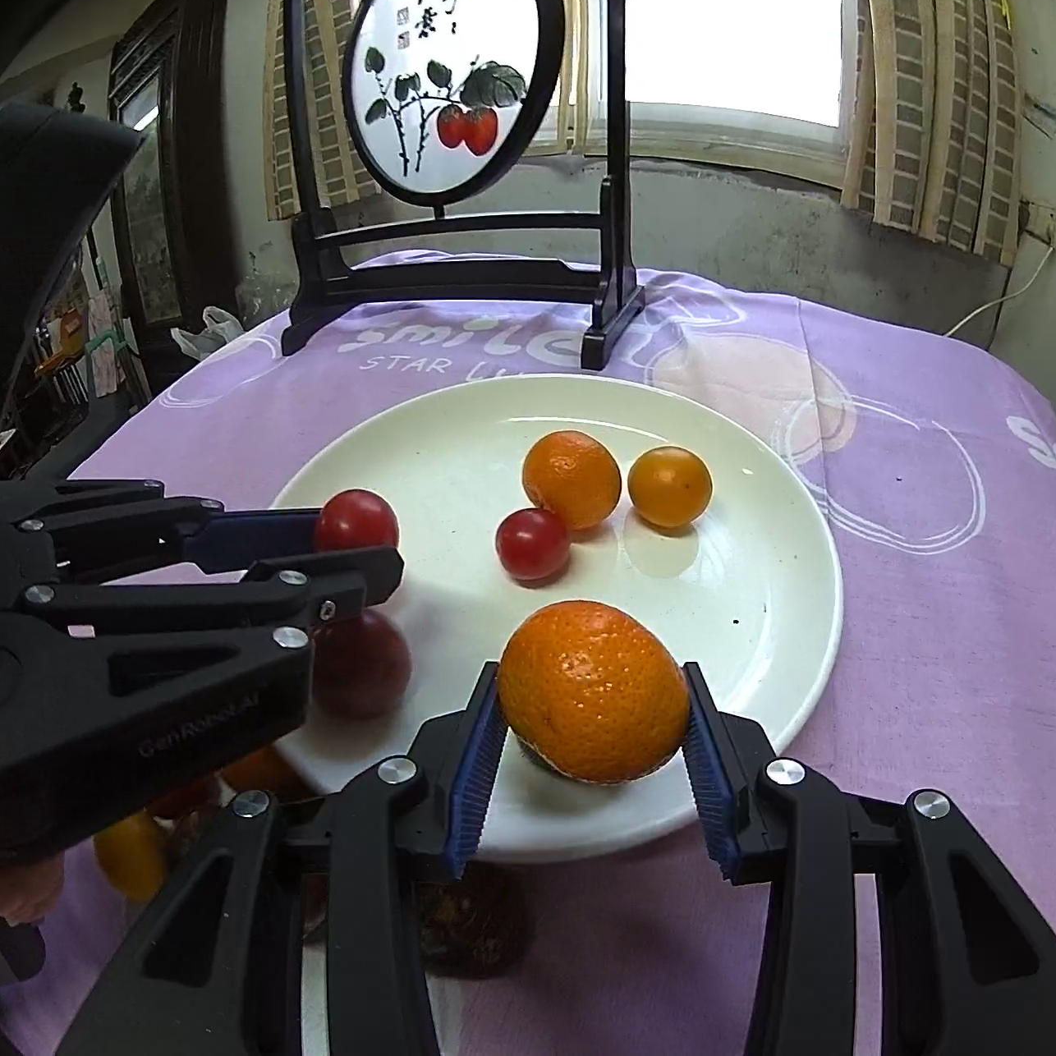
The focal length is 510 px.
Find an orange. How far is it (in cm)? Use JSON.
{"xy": [592, 690], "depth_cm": 9.3}
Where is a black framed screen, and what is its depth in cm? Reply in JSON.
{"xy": [459, 194], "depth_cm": 34.8}
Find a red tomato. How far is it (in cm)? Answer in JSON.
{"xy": [532, 543], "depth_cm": 20.3}
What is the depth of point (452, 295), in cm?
43.3
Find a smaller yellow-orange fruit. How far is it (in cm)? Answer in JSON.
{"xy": [670, 485], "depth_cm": 22.1}
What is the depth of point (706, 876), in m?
0.137
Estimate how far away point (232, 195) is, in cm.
95.1
